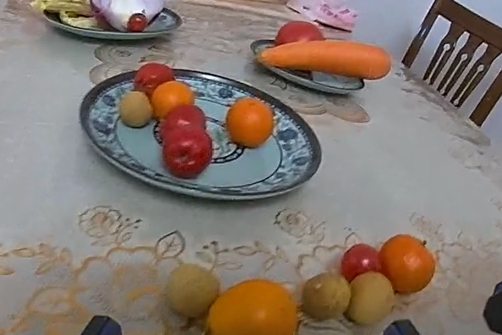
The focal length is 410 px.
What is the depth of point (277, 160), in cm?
29.3
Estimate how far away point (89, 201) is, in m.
0.219
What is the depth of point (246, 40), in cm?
54.0
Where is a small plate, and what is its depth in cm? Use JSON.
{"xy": [279, 166], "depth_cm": 28.8}
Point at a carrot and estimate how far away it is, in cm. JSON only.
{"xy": [335, 57], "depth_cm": 43.4}
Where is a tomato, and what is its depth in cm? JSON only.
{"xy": [186, 148], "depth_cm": 23.4}
